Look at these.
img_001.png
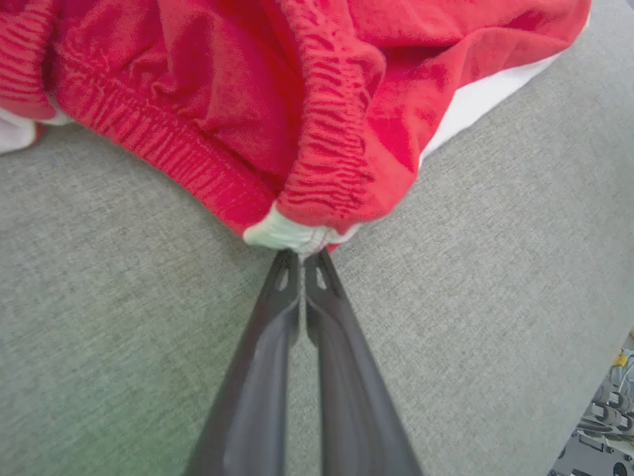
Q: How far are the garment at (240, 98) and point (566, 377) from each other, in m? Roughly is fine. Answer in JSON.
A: {"estimate_m": 0.20}
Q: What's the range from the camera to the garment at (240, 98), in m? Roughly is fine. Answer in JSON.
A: {"estimate_m": 0.11}
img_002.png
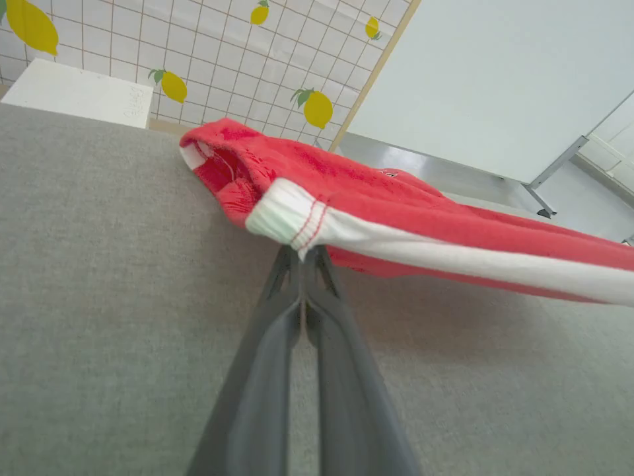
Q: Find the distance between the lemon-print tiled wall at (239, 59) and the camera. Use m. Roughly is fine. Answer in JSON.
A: {"estimate_m": 0.66}
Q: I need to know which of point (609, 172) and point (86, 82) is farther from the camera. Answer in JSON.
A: {"estimate": "point (609, 172)"}
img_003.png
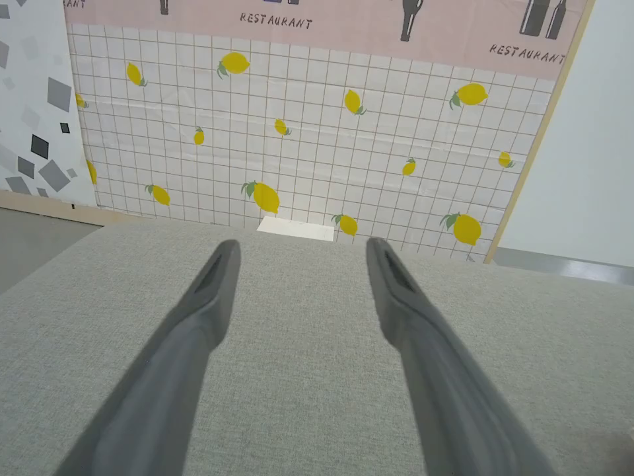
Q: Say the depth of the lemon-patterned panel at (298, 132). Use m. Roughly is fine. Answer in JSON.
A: {"estimate_m": 0.87}
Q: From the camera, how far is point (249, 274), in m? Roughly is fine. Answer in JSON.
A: {"estimate_m": 0.37}
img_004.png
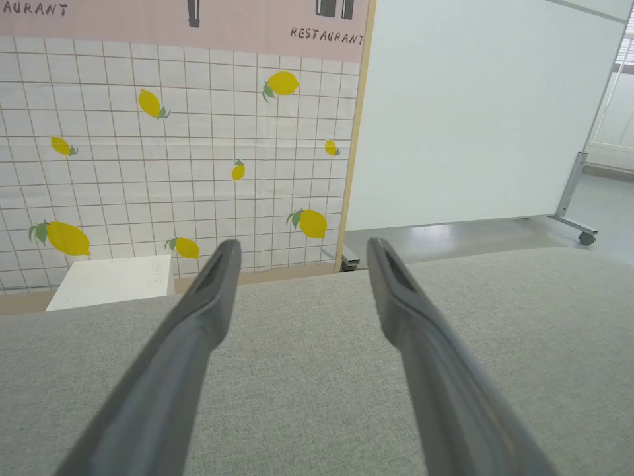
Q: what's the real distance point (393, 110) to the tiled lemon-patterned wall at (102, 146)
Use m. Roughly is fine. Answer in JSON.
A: {"estimate_m": 0.82}
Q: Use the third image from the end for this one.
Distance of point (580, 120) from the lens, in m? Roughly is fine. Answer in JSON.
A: {"estimate_m": 1.33}
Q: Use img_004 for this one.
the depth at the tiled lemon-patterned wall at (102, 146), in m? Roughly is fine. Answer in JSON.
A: {"estimate_m": 0.63}
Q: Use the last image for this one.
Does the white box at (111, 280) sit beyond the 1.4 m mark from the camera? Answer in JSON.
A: {"estimate": false}
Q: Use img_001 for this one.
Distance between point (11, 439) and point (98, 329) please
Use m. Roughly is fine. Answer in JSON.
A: {"estimate_m": 0.04}
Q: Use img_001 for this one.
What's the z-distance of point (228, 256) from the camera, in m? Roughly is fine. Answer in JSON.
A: {"estimate_m": 0.11}
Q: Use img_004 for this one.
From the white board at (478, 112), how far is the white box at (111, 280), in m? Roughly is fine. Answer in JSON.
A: {"estimate_m": 1.23}
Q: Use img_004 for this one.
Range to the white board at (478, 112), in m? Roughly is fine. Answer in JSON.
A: {"estimate_m": 1.15}
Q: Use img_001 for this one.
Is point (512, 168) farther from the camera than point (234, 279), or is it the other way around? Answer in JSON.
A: {"estimate": "point (512, 168)"}
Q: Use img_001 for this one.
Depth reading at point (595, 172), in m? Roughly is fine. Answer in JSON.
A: {"estimate_m": 0.21}
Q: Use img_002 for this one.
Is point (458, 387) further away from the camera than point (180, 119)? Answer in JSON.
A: {"estimate": false}
